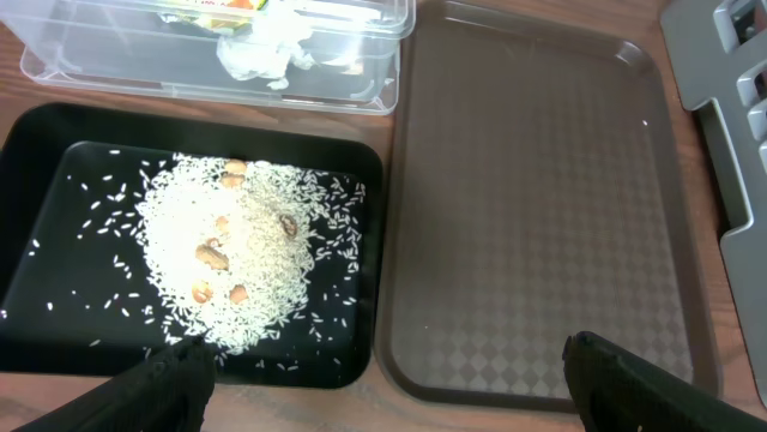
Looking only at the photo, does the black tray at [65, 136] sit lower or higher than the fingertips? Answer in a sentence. In the photo, the black tray at [65, 136] appears higher than the fingertips.
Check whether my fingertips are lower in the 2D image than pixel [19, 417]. No.
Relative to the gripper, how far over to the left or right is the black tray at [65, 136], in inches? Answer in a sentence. Relative to the jaws, the side-to-side position of the black tray at [65, 136] is 10.2 in to the left.
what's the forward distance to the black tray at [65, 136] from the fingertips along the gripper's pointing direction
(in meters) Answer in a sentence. Ignoring sideways offset, the black tray at [65, 136] is ahead of the fingertips along the gripper's axis by 0.237 m.
